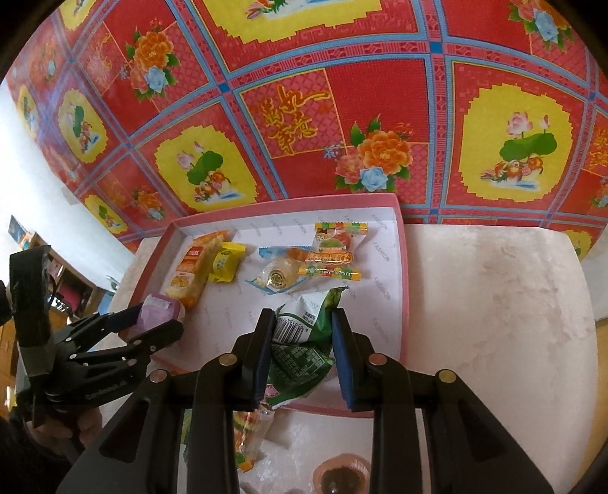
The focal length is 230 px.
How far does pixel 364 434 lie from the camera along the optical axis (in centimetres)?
11.7

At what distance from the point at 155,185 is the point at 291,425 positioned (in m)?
0.291

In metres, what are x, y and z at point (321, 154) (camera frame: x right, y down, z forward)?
(0.013, -0.080, 0.175)

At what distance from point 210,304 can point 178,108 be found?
18.8 centimetres

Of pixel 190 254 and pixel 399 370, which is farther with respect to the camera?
pixel 190 254

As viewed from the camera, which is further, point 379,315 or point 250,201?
point 250,201

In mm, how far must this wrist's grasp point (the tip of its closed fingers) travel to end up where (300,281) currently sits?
49

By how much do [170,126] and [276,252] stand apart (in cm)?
15.8

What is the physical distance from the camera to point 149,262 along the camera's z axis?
24.7 centimetres

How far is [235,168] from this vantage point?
20.3 centimetres

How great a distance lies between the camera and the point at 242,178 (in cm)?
21.2

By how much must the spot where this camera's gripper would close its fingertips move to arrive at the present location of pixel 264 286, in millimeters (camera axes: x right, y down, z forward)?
(-31, -13, 42)

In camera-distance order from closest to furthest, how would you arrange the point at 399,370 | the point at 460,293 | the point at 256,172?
the point at 399,370 → the point at 460,293 → the point at 256,172

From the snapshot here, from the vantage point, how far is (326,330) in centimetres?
10.7

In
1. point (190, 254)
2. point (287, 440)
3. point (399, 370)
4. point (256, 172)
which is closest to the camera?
point (399, 370)

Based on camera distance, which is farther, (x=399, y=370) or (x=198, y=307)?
(x=198, y=307)

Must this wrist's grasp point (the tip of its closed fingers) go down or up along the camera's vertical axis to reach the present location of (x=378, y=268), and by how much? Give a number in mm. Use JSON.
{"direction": "up", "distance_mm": 25}

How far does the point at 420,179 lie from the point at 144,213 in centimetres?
36.2

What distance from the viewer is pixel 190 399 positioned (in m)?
0.061

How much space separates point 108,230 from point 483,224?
2.077 ft

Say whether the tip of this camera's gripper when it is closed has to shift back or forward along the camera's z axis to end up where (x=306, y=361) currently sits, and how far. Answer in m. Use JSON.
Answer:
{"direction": "back", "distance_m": 0.029}

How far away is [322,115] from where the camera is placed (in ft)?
0.478

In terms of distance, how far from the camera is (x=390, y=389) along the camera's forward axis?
0.061 metres

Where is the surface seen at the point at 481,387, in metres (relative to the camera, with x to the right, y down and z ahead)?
(0.121, 0.091, 0.105)

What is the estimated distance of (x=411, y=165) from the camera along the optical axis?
0.531 ft

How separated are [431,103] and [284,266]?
16.3 cm

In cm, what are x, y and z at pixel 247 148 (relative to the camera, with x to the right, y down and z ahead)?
(-4.9, -9.1, 18.1)
